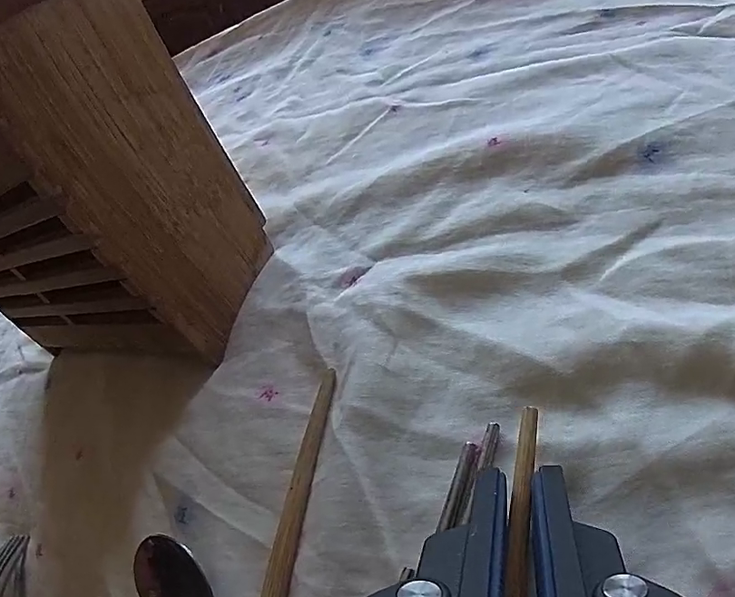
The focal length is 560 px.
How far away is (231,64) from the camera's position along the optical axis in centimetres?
40.3

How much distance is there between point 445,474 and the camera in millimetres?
134

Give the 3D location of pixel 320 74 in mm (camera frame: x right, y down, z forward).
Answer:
(-34, -134, 320)

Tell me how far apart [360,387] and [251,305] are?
6.7cm

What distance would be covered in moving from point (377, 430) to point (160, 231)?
9.7 cm

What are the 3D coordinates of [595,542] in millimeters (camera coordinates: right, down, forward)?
(38, 42, 84)

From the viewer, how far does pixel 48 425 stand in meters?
0.232

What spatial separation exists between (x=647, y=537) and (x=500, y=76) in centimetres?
20.9

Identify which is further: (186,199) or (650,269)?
(186,199)

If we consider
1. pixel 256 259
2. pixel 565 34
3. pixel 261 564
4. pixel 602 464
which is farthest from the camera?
pixel 565 34

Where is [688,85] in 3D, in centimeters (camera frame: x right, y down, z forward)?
(12.3, -9.0, 18.7)

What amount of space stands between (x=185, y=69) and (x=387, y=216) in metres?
0.339

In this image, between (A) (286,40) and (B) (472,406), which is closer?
(B) (472,406)

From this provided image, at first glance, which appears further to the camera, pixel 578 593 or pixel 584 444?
pixel 584 444

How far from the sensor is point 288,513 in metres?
0.148

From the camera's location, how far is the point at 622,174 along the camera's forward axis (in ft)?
0.560

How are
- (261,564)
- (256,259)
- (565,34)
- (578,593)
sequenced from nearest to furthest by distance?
(578,593) < (261,564) < (256,259) < (565,34)

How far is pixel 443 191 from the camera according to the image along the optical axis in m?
0.202

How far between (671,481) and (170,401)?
17.0cm

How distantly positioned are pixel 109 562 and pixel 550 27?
1.010 ft

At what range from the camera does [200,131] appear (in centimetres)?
19.1

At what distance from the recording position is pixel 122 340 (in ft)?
0.707

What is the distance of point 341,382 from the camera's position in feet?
0.551
